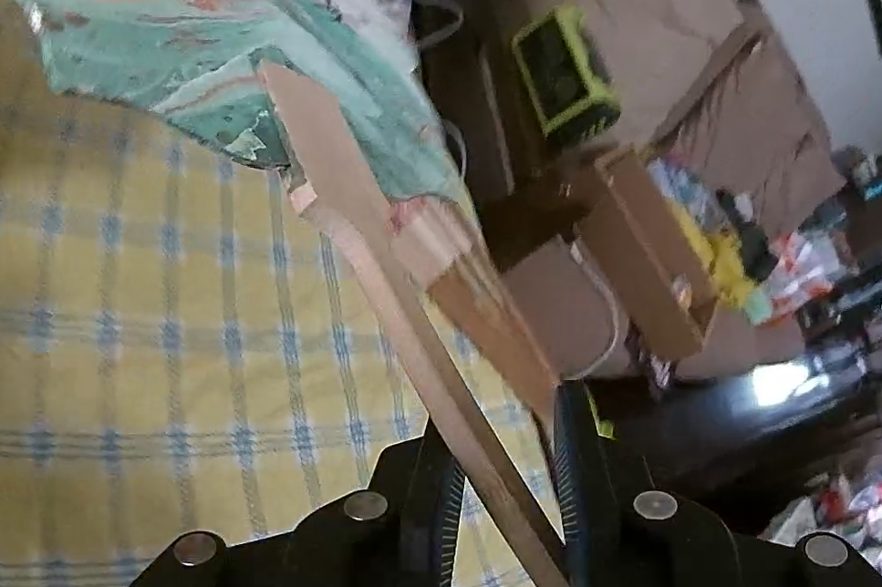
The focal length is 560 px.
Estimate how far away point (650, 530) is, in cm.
7.4
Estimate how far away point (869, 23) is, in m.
1.572
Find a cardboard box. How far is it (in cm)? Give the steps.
Pixel: (630, 229)
Opposite edges: (590, 168), (703, 345)
Size in the image = sqrt((703 - 590)^2 + (345 - 168)^2) = 210 px
Physical size: about 35.1 cm
Distance from the camera = focal length * physical size / size in the image = 560 * 35.1 / 210 = 93.6 cm
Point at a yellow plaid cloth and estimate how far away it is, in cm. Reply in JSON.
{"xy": [103, 344], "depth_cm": 17.5}
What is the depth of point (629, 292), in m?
0.929
